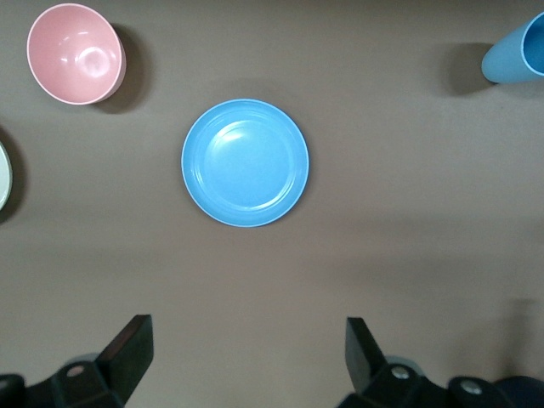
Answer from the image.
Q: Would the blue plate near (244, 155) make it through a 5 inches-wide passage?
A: no
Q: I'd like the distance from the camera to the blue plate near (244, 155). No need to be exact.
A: approximately 21 inches
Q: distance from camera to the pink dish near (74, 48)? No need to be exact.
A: approximately 19 inches
